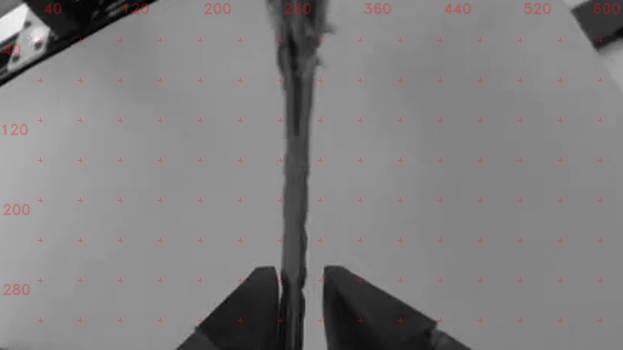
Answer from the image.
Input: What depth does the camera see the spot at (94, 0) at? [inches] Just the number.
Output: 18
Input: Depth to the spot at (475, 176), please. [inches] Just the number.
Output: 9
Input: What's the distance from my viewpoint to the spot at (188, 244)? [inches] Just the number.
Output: 11
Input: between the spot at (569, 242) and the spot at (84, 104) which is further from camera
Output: spot at (84, 104)
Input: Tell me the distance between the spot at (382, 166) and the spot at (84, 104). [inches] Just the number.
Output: 11
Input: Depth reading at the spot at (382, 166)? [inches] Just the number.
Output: 10
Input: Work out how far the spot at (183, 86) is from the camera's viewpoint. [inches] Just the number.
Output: 14
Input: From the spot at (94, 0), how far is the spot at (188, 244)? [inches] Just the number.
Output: 12
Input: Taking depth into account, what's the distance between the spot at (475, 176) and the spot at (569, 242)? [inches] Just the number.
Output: 2
